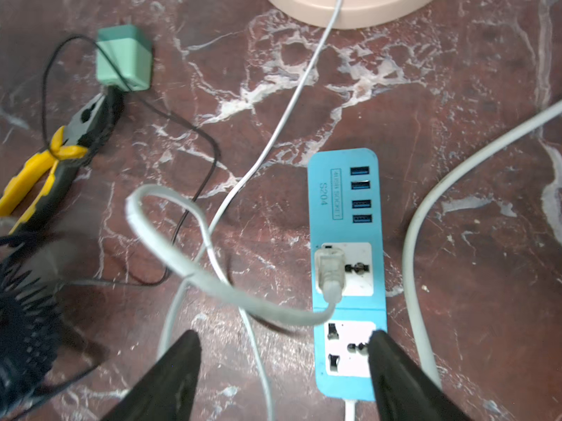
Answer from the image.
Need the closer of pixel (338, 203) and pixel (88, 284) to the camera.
pixel (338, 203)
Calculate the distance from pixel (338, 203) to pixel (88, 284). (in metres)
0.256 m
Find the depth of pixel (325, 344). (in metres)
0.165 m
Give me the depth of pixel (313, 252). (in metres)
0.170 m
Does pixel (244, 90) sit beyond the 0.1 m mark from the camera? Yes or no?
yes
